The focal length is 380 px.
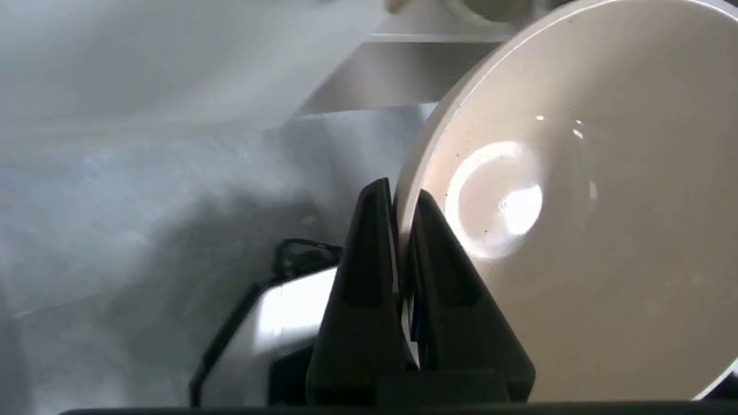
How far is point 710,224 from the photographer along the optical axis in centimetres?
13.7

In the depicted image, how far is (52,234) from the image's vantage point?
0.580 metres

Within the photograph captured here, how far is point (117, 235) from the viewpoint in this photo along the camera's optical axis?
618mm

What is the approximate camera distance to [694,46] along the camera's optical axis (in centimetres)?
11.9

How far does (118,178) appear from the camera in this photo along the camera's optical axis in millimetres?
611

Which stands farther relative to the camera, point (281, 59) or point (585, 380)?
point (281, 59)

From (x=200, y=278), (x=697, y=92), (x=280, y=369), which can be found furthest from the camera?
(x=200, y=278)

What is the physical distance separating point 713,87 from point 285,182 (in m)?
0.664

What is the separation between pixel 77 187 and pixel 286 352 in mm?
421

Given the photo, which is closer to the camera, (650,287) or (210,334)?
(650,287)

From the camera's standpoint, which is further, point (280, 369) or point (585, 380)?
point (280, 369)

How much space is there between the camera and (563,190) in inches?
6.33

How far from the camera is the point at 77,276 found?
600 millimetres

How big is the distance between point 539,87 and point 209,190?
2.103ft

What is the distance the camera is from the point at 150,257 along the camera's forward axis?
2.108ft

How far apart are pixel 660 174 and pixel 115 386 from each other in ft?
2.660

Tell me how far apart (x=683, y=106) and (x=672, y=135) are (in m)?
0.011

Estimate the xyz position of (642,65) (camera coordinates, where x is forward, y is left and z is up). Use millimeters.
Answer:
(129, -96, 51)

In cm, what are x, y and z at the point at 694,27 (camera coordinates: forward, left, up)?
(11.3, -10.0, 5.6)

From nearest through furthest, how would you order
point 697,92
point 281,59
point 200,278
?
point 697,92
point 281,59
point 200,278

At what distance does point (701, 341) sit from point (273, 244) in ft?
2.187

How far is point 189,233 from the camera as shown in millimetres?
665

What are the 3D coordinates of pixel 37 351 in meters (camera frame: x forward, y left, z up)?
(0.591, 0.523, -0.224)
